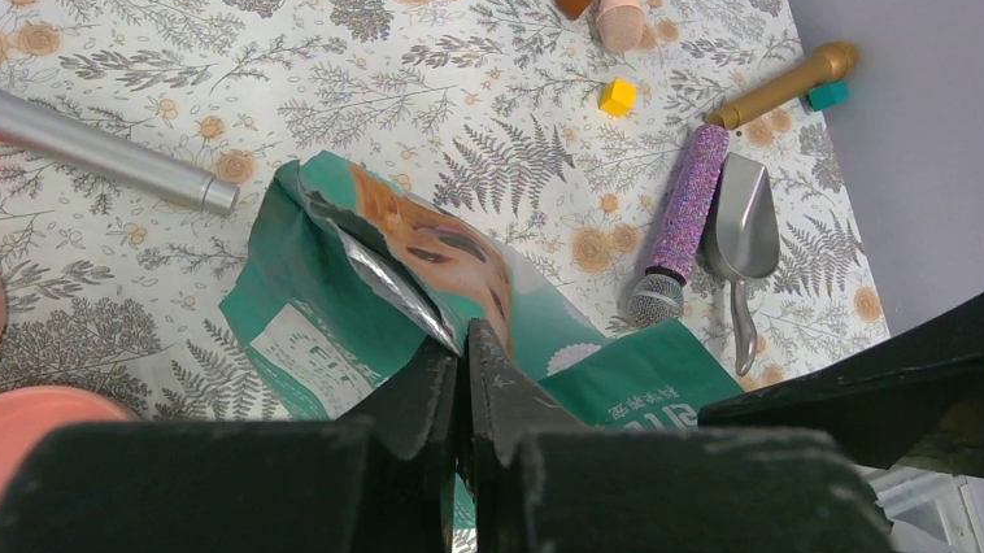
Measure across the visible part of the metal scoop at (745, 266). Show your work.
Real size ≈ 6.9 cm
Endpoints: (707, 257), (771, 273)
Apparent size = √((771 - 707)² + (273 - 257)²) = 66 px
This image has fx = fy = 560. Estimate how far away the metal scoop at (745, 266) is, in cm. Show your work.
Distance from the camera = focal length · real size / apparent size = 560 · 6.9 / 66 = 58.5 cm
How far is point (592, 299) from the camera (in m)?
0.54
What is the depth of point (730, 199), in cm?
58.0
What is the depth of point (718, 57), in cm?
65.9
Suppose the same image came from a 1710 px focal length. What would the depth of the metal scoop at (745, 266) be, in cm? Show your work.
Distance from the camera = focal length · real size / apparent size = 1710 · 6.9 / 66 = 178.8 cm
